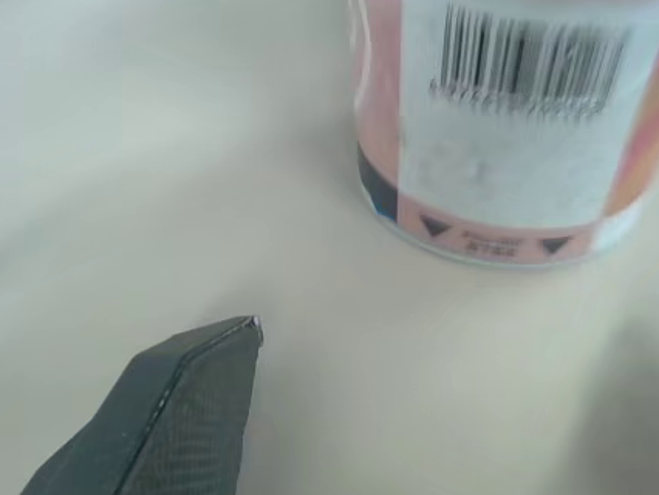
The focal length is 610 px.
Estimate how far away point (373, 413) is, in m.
0.100
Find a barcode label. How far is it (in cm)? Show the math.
Pixel: (500, 62)
Endpoints: (441, 53), (616, 78)
Apparent size = √((616 - 441)² + (78 - 53)²) = 177 px
Actual size ≈ 2.4 cm
Depth = focal length × actual size / apparent size = 610 × 2.4 / 177 = 8.3 cm
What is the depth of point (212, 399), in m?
0.077
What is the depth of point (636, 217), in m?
0.117
